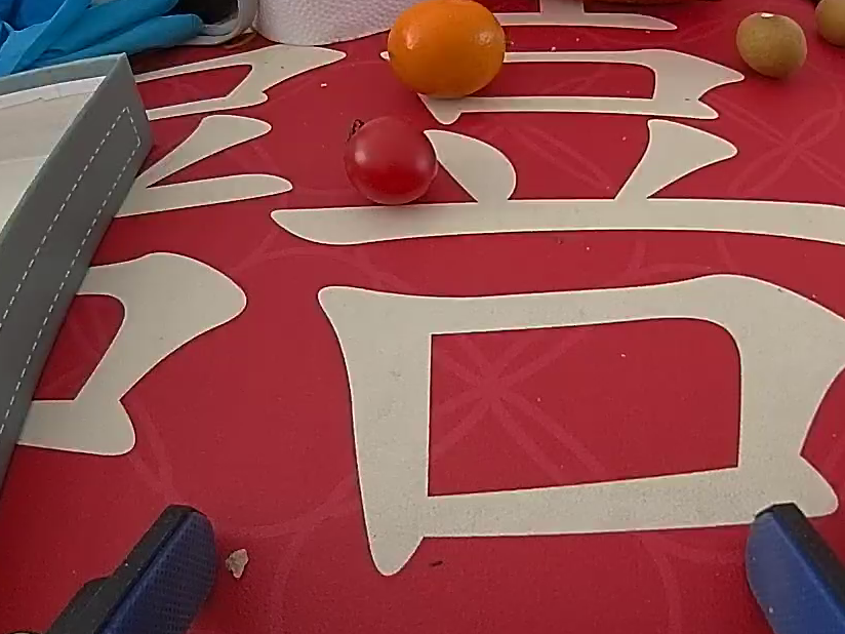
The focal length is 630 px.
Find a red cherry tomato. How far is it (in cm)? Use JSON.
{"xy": [389, 154], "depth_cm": 15.2}
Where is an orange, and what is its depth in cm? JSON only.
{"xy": [445, 47], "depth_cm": 17.4}
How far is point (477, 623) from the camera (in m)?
0.104
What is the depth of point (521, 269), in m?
0.152
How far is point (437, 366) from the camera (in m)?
0.136
